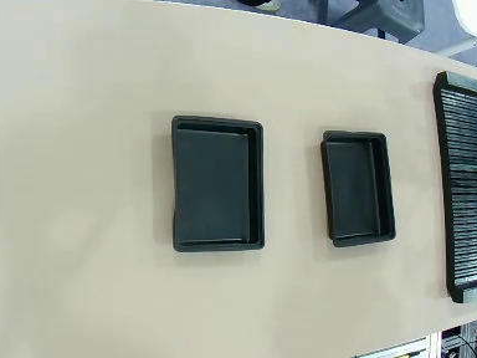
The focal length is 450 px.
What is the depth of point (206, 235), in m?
0.654
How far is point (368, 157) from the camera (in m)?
0.763
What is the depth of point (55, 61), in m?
0.566
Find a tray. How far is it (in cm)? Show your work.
Pixel: (219, 216)
Edges: (176, 184), (263, 183)
Size in pixels = sqrt((263 - 176)^2 + (184 - 183)^2) = 87 px
Real size: about 12.9 cm
Depth = focal length * real size / size in pixels = 450 * 12.9 / 87 = 66.7 cm
